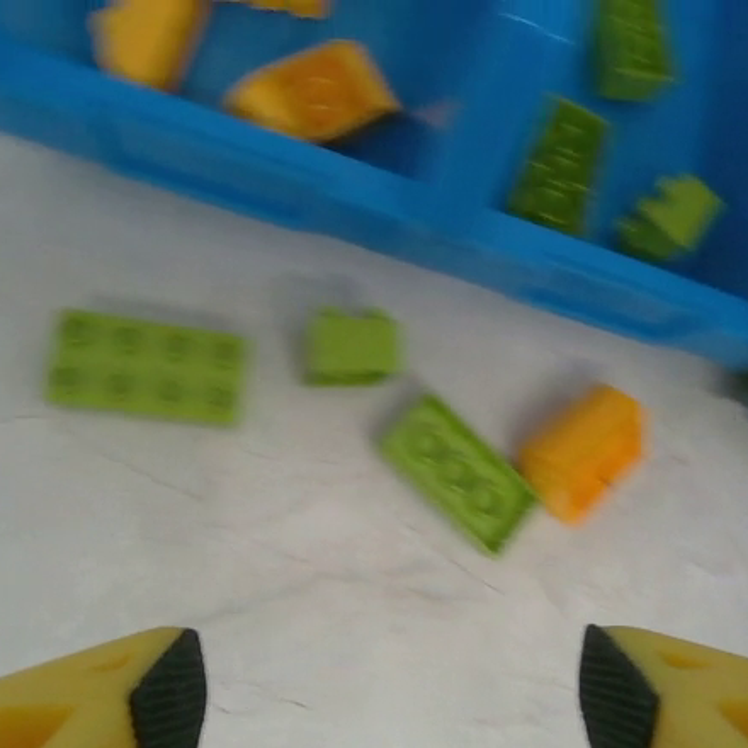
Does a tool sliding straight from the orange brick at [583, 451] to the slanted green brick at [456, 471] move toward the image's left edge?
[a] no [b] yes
[b]
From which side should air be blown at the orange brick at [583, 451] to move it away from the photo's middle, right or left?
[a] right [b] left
[b]
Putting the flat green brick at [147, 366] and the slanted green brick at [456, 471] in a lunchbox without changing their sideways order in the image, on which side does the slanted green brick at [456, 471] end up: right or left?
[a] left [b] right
[b]
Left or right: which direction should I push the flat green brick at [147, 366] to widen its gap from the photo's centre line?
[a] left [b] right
[a]
